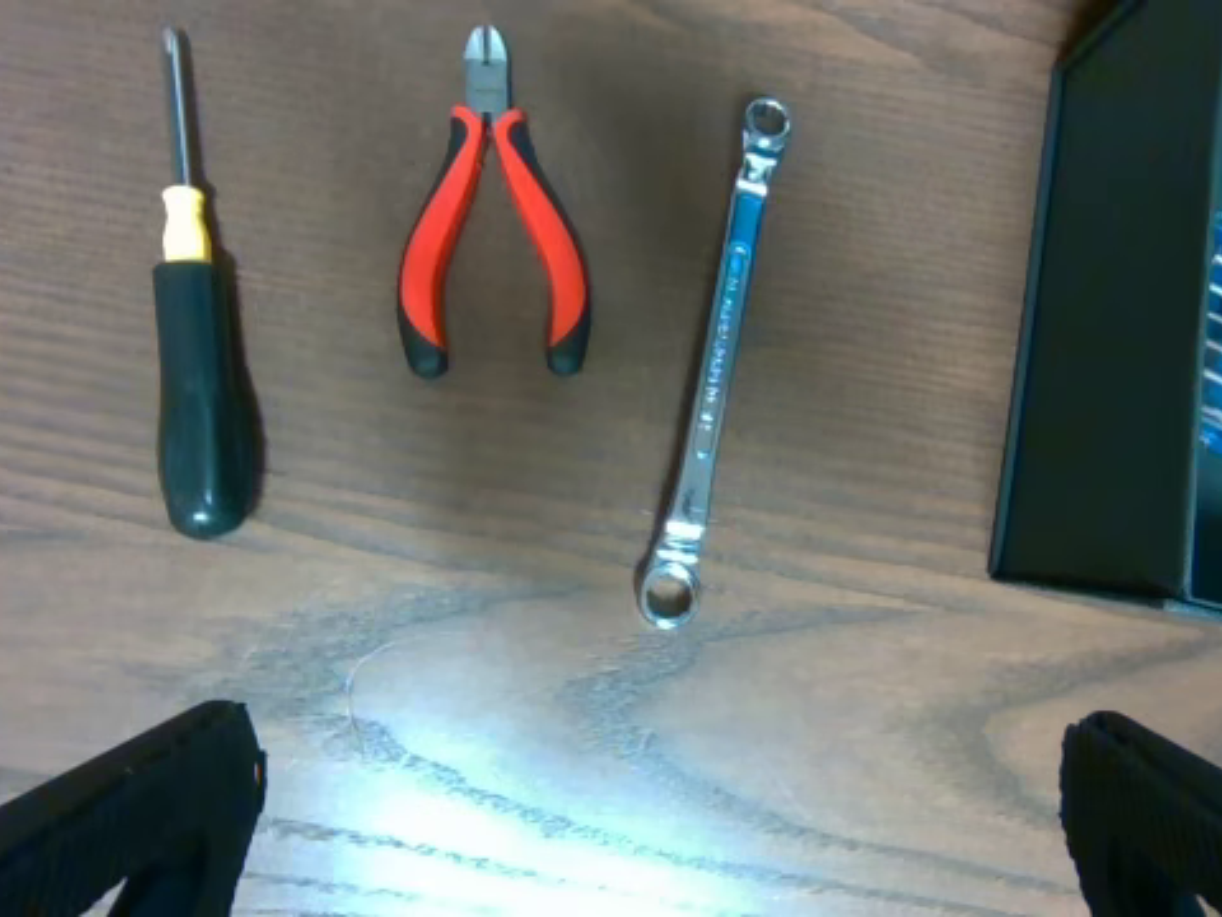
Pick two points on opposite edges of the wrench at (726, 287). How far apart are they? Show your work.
Physical size ≈ 16.8 cm
Opposite edges: (661, 628), (763, 97)
Size in the image = √((763 - 661)² + (628 - 97)²) = 541 px
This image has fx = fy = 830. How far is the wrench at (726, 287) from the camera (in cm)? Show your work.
Distance = focal length × physical size / size in the image = 830 × 16.8 / 541 = 25.8 cm
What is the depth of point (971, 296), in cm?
27.3
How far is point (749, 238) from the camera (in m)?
0.257
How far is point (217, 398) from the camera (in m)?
0.222
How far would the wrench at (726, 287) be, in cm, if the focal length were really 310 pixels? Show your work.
Distance = focal length × physical size / size in the image = 310 × 16.8 / 541 = 9.6 cm
